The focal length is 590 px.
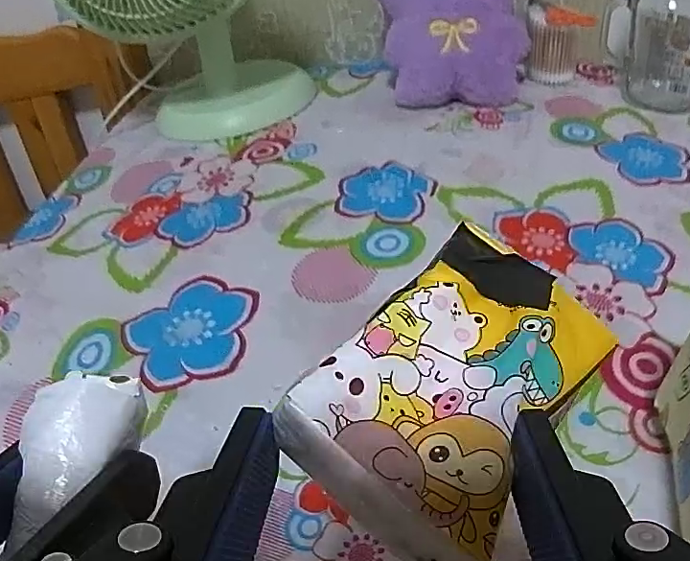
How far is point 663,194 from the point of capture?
1.285 ft

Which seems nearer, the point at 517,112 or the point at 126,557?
the point at 126,557

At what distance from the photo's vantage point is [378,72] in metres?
0.623

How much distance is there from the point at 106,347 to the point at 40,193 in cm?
62.3

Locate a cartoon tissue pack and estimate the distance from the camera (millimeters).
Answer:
(446, 385), 114 millimeters

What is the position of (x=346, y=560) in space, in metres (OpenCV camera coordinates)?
(-0.001, 0.115, 0.225)

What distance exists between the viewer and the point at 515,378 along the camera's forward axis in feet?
0.381

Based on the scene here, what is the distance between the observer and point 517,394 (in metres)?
0.113

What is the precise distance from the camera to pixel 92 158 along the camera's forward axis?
553mm

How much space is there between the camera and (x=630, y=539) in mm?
71

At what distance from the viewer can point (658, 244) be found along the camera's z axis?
0.349m

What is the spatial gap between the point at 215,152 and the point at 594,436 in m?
0.401

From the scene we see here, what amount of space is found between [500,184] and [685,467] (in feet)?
0.872

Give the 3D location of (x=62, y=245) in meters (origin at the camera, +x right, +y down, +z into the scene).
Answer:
(-0.228, -0.028, 0.437)

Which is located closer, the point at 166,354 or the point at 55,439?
the point at 55,439

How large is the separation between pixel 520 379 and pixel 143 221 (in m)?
0.390

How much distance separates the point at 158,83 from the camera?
2.303 feet

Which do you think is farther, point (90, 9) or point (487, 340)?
point (90, 9)
